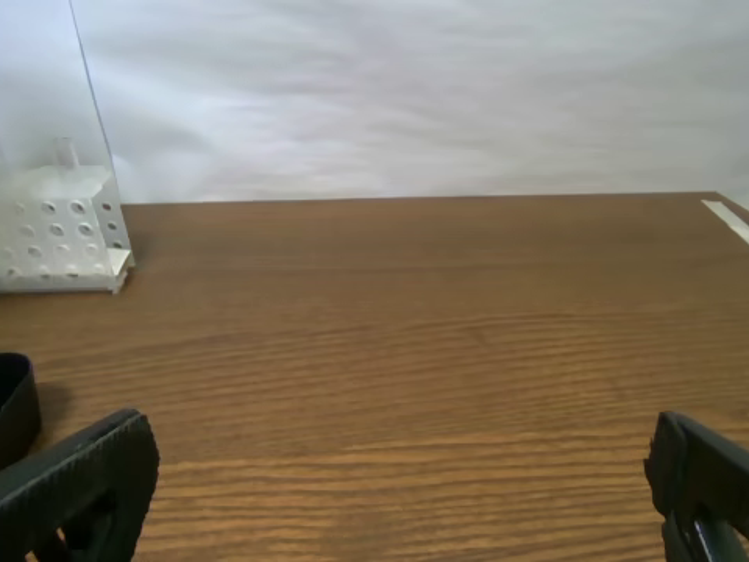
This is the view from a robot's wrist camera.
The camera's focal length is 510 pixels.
side offset from the gripper to the white perforated rack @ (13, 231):
327 millimeters left
the white perforated rack depth along approach from the jaw tips:
270 millimeters
